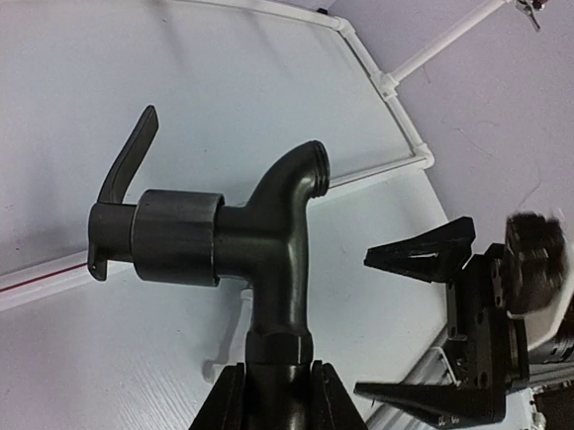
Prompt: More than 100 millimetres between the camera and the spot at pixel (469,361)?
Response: yes

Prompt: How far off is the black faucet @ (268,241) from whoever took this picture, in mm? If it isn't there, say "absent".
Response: 91 millimetres

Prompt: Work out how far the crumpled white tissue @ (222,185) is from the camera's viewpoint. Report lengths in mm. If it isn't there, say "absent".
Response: absent

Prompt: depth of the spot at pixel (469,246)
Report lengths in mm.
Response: 212 millimetres

